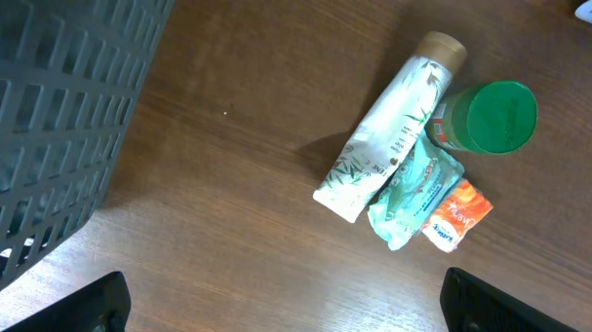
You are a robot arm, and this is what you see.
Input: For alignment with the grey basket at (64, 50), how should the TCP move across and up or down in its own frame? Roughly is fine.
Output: left: 5 in and up: 2 in
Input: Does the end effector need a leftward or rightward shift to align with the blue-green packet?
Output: right
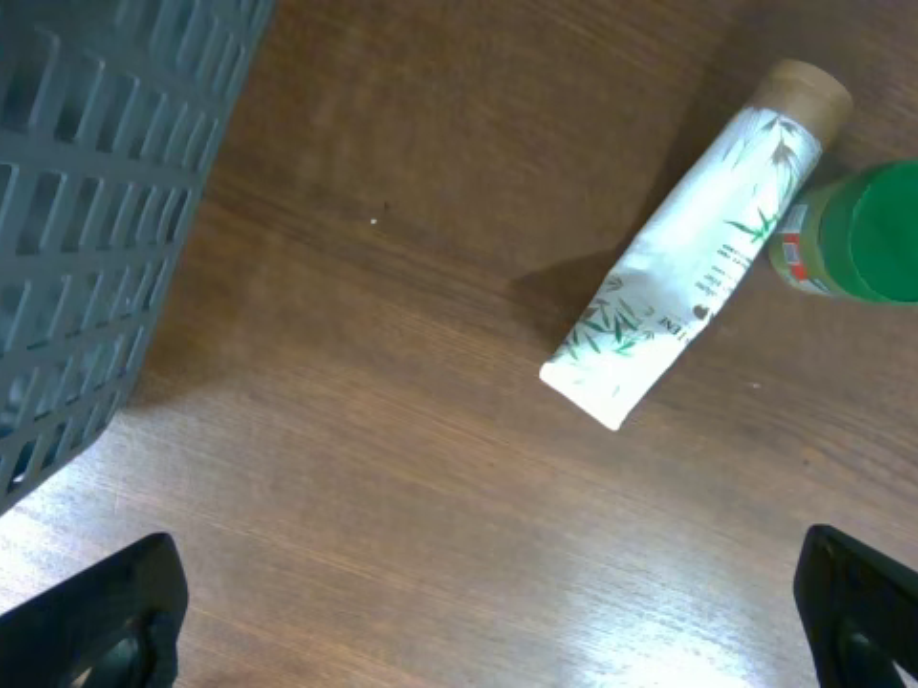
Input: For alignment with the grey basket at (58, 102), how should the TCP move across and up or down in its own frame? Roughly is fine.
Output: left: 5 in and up: 2 in
